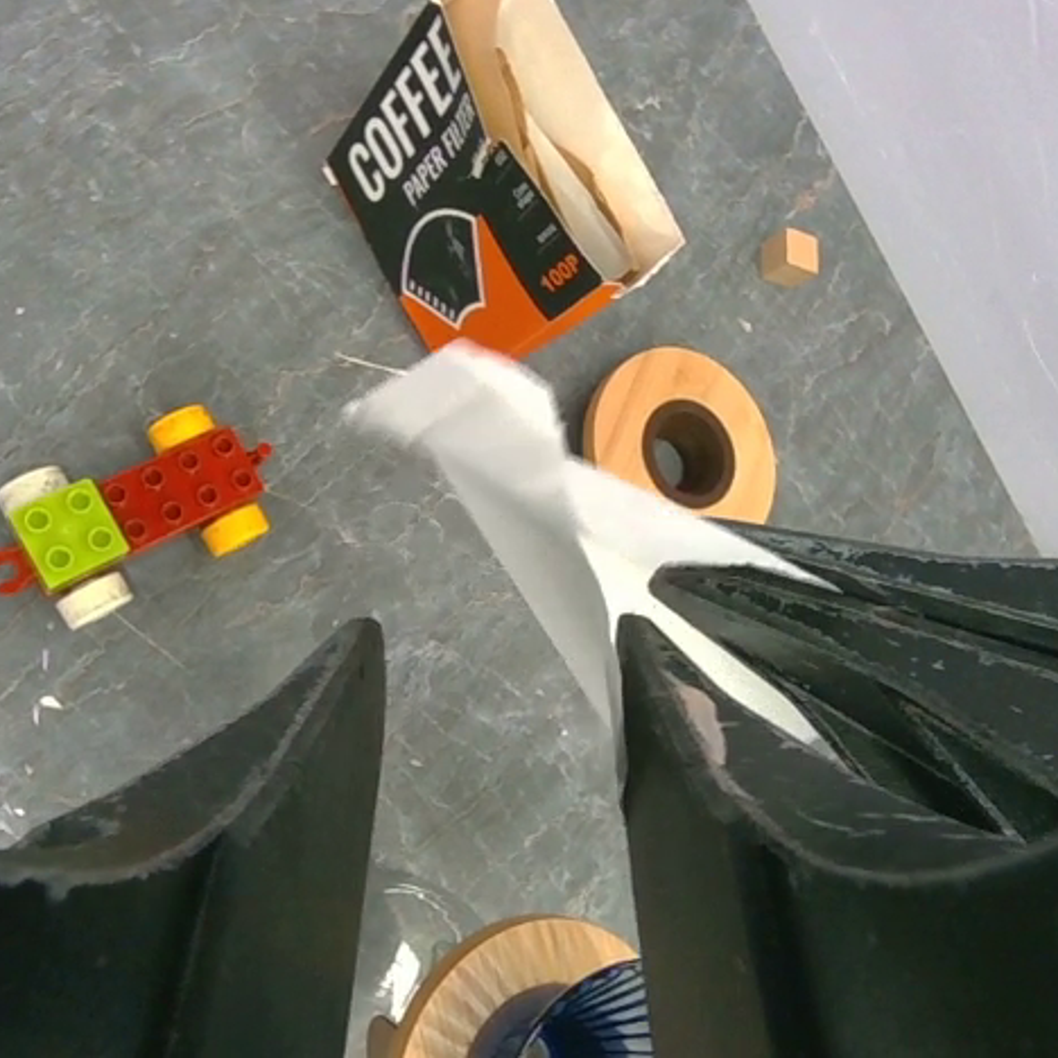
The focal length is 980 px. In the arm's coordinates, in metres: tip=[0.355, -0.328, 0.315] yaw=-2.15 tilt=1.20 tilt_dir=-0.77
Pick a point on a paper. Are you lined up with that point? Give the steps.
Paper: at (582, 532)
Where the gripper would land, going straight down: (495, 640)
Gap right in the picture ≈ 0.001 m
Gap up in the picture ≈ 0.010 m
Picture right, in the arm's axes = (cos(yaw), sin(yaw)) = (cos(-2.15), sin(-2.15)) = (-0.547, -0.837)
Picture up, in the arm's axes = (-sin(yaw), cos(yaw)) = (0.837, -0.547)
Move = gap right × picture right + gap up × picture up = 0.001 × (-0.547, -0.837) + 0.010 × (0.837, -0.547) = (0.008, -0.006) m
Goal = tip + move = (0.355, -0.328) + (0.008, -0.006) = (0.363, -0.334) m
Length of the move = √(0.008² + (-0.006)²) = 0.010 m
Lined up (within 0.02 m)? 0.010 < 0.02, so yes
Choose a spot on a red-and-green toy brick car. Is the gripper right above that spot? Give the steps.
Red-and-green toy brick car: at (82, 521)
Where the gripper would land, going straight down: (495, 640)
Gap right in the picture ≈ -0.052 m
Gap up in the picture ≈ 0.075 m
Picture right, in the arm's axes = (cos(yaw), sin(yaw)) = (cos(-2.15), sin(-2.15)) = (-0.547, -0.837)
Picture up, in the arm's axes = (-sin(yaw), cos(yaw)) = (0.837, -0.547)
Move = gap right × picture right + gap up × picture up = -0.052 × (-0.547, -0.837) + 0.075 × (0.837, -0.547) = (0.091, 0.002) m
Goal = tip + move = (0.355, -0.328) + (0.091, 0.002) = (0.446, -0.326) m
Length of the move = √(0.091² + 0.002²) = 0.091 m
Lined up (within 0.02 m)? 0.091 ≥ 0.02, so no
